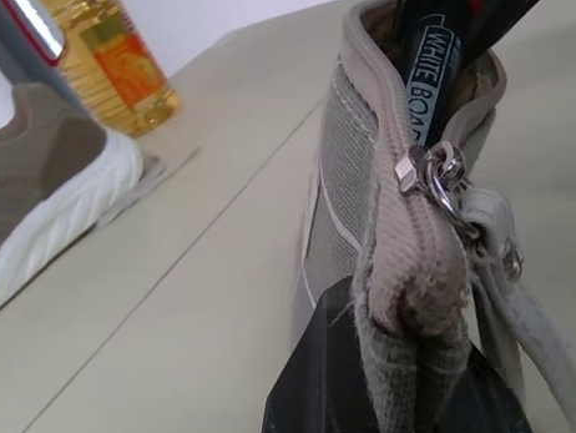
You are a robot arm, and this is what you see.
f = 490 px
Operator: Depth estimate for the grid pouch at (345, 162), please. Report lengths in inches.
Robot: 4.8 in
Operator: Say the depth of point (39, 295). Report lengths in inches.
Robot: 14.2 in
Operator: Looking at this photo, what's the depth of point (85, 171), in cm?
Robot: 40.6 cm
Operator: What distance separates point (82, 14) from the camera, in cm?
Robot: 52.8 cm
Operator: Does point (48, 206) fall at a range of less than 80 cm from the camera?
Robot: Yes
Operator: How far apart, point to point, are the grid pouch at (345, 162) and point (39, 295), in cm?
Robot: 31.6 cm
